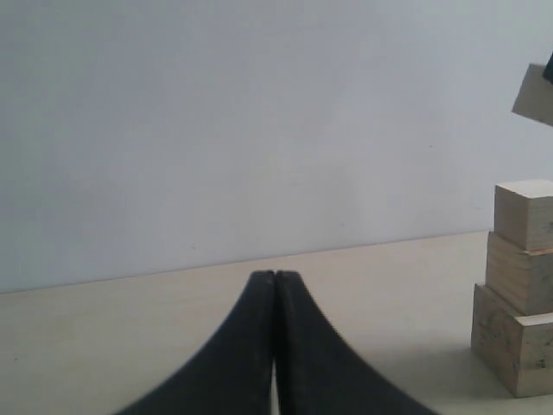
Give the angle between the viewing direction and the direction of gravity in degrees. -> 71 deg.
